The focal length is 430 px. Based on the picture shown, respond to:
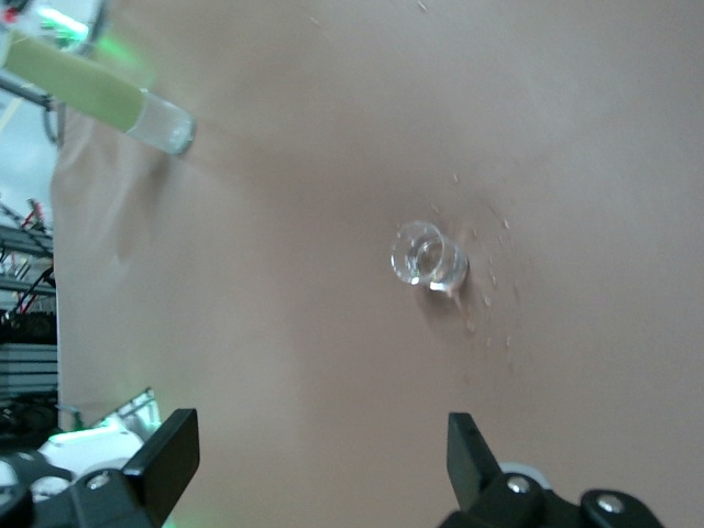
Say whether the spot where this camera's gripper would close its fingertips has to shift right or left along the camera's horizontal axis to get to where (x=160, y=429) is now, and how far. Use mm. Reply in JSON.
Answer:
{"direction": "left", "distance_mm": 49}

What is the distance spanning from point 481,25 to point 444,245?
225mm

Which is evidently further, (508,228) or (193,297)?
(193,297)

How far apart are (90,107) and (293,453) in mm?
510

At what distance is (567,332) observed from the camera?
32.2cm

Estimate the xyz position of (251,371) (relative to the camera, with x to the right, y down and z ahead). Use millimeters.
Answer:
(-121, 124, 499)

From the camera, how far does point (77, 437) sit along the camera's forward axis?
570 mm

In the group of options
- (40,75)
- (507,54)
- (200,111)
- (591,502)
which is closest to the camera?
(591,502)

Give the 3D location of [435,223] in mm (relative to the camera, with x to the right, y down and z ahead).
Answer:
(76, -40, 403)

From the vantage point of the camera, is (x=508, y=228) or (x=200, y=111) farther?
(x=200, y=111)

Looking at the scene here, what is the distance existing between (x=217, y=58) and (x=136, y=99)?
150 mm

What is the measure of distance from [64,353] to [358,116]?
0.692 metres

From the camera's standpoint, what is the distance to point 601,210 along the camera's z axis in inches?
12.79

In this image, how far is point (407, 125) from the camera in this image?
17.37 inches

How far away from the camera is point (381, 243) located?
1.419 ft

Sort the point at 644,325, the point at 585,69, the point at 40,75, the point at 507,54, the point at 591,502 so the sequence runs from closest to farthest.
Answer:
the point at 591,502
the point at 644,325
the point at 585,69
the point at 507,54
the point at 40,75

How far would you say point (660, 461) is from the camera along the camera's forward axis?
0.910ft

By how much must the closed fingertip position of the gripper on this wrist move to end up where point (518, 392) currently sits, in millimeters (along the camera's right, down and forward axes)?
(140, 40, 170)

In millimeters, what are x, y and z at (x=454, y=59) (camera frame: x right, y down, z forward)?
(101, -207, 425)

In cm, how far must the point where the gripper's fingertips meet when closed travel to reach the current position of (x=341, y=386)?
27.0

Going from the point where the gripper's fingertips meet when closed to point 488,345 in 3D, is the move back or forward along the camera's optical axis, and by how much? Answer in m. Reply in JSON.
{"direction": "forward", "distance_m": 0.190}

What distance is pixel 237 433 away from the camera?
494 mm

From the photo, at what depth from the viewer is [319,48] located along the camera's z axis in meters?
0.540

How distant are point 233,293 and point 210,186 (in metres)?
0.174

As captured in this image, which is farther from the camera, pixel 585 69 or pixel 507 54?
pixel 507 54

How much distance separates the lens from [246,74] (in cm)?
61.7

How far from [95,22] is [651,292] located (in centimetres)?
121.4
